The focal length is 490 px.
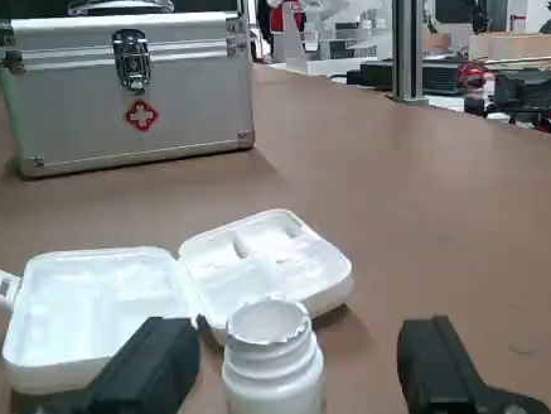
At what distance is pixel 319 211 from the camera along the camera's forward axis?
38.9 cm

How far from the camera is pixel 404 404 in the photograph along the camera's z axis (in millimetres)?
191

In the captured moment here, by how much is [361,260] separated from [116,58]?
1.143 feet

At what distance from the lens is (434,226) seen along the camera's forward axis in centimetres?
34.3

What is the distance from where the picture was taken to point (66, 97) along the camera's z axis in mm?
509

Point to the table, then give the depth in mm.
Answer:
(527,248), 299 mm

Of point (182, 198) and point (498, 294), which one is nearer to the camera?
point (498, 294)

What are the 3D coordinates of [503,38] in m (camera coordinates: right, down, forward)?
(0.614, -0.454, 1.228)

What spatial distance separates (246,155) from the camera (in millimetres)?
569

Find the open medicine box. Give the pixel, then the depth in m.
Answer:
(163, 290), 0.266 m

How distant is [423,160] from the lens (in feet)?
1.621

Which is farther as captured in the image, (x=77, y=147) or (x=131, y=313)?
(x=77, y=147)

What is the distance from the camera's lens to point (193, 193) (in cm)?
45.5

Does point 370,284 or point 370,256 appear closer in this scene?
point 370,284

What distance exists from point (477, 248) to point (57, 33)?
1.426ft

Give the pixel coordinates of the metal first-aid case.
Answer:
[125,96]

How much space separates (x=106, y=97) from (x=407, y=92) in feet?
1.676

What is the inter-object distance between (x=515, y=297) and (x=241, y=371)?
0.169 metres

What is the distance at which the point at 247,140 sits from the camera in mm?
581

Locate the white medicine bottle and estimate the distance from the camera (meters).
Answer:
[274,380], 0.149 meters

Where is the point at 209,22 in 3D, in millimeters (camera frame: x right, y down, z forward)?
(-70, -200, 525)
